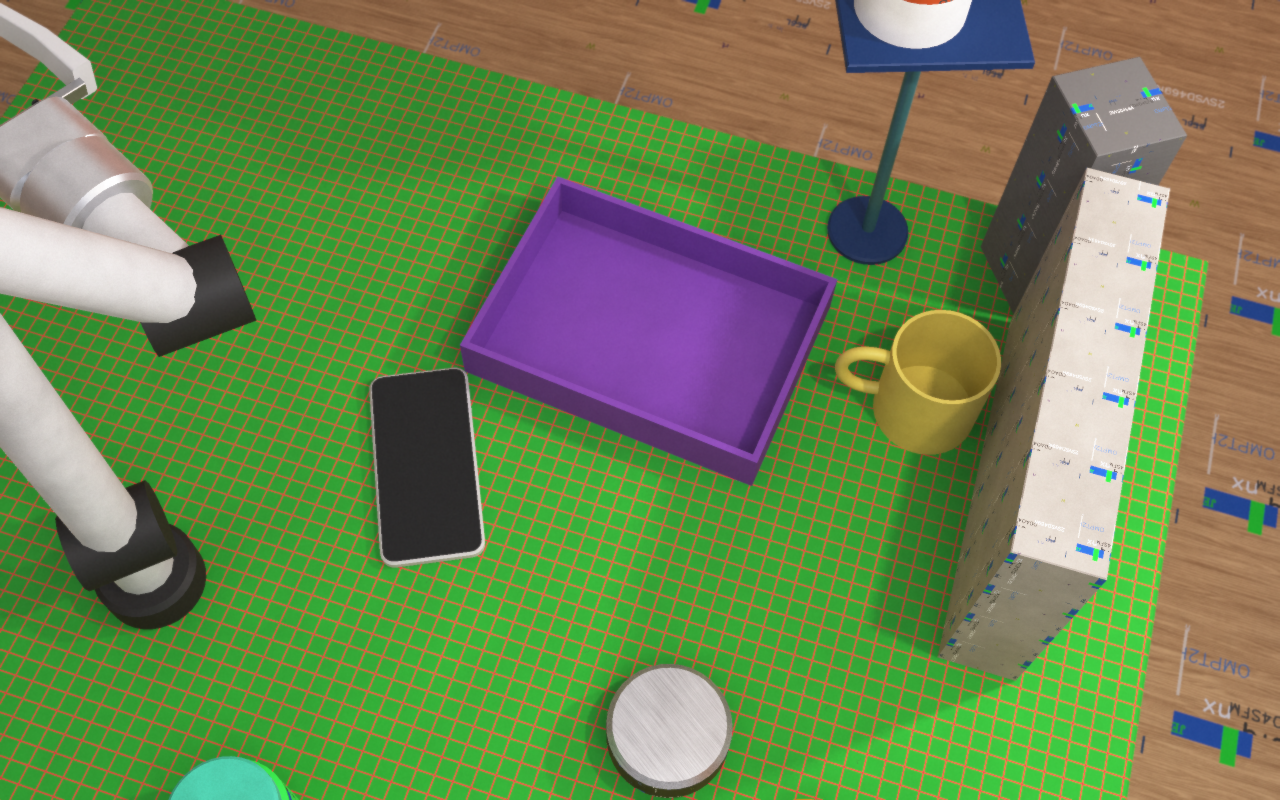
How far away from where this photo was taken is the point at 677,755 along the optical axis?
2.994 ft

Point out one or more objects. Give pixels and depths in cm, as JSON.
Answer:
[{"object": "tray", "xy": [650, 328], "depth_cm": 110.4}, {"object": "phone", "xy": [425, 468], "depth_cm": 103.6}]

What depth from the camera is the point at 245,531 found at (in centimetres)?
101.9

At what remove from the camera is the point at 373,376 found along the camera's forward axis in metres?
1.082

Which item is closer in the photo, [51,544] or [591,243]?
[51,544]

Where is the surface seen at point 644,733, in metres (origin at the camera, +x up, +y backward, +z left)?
(-0.223, -0.919, -0.003)

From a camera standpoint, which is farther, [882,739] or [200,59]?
[200,59]

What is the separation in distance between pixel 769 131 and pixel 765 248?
4.293ft

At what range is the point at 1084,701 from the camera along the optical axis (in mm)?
971

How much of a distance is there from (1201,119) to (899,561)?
1740 mm

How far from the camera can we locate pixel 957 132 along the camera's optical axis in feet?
7.908

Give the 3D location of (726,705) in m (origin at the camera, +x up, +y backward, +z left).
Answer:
(-0.207, -0.932, -0.058)

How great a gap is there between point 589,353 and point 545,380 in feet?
0.215

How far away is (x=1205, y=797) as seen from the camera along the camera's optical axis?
1.879 metres

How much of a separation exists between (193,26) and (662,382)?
0.558 m

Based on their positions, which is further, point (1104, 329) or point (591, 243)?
point (591, 243)

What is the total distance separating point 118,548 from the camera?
89.2 cm

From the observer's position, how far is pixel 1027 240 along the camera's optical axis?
1.063 m
